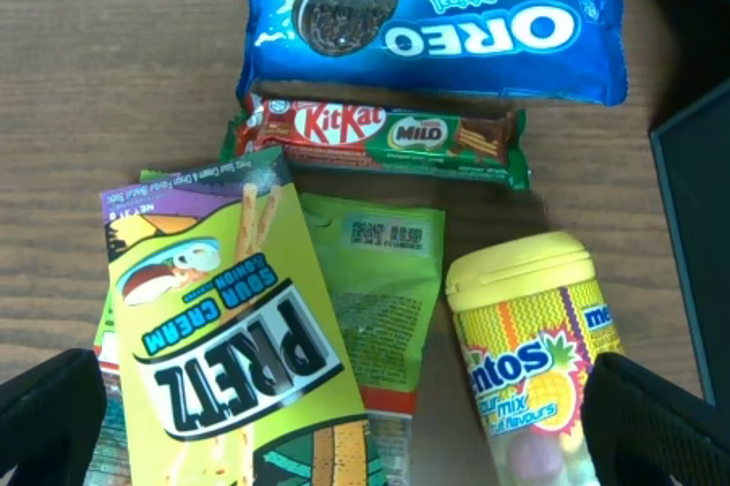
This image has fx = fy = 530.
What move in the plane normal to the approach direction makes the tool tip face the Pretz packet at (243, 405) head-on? 32 millimeters left, then 71 millimeters down.
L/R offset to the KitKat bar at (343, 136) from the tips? 2 millimeters right.
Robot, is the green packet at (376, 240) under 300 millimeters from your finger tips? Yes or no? Yes.
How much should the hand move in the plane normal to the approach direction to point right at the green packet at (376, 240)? 17 millimeters right, then 52 millimeters down.
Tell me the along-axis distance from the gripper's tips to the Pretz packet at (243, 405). 58 millimeters.
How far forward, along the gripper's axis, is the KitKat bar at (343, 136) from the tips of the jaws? 152 millimeters.
